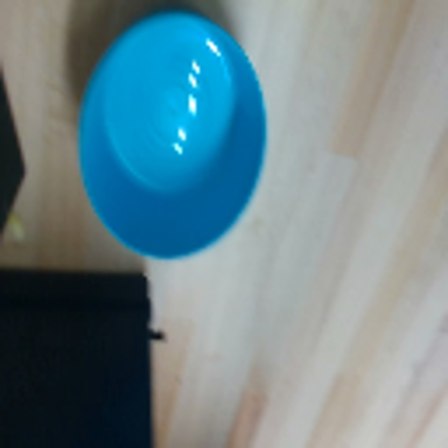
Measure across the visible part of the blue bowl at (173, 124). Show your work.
Real size ≈ 12.0 cm
Edges: (82, 134), (264, 134)
Apparent size = 264 - 82 = 182 px
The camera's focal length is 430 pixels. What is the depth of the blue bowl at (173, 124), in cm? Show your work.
Depth = focal length * real size / apparent size = 430 * 12.0 / 182 = 28.4 cm
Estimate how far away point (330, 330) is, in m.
0.43
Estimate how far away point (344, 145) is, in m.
0.34
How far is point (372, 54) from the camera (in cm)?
31.7
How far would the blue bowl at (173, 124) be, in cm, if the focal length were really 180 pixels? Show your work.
Depth = focal length * real size / apparent size = 180 * 12.0 / 182 = 11.9 cm
